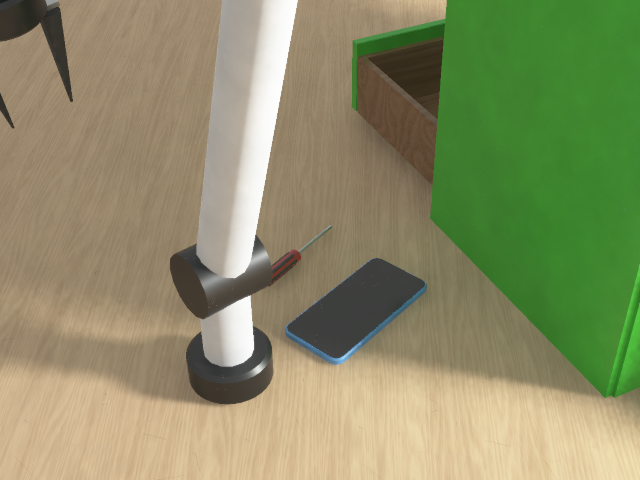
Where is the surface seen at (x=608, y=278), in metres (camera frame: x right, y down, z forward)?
(0.242, 0.032, 0.787)

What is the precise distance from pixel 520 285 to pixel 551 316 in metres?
0.050

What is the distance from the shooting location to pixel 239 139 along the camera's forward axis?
637 millimetres

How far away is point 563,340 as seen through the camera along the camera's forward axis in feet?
2.876

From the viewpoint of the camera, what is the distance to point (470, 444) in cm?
80.2

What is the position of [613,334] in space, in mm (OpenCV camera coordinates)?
(251, 81, 803)

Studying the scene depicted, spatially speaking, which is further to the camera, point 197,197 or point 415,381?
point 197,197

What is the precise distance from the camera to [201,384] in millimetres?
830

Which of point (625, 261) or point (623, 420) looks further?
point (623, 420)

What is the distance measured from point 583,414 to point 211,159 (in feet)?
1.336

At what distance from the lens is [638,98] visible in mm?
693

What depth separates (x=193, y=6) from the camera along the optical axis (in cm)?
150.7

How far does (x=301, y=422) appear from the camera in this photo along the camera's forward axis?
2.701 feet

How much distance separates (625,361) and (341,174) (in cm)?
43.4

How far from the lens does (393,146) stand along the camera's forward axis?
1.143 meters

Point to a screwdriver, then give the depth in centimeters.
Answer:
(292, 258), 98.1 centimeters

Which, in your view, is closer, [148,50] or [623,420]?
[623,420]

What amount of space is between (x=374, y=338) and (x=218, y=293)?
0.205m
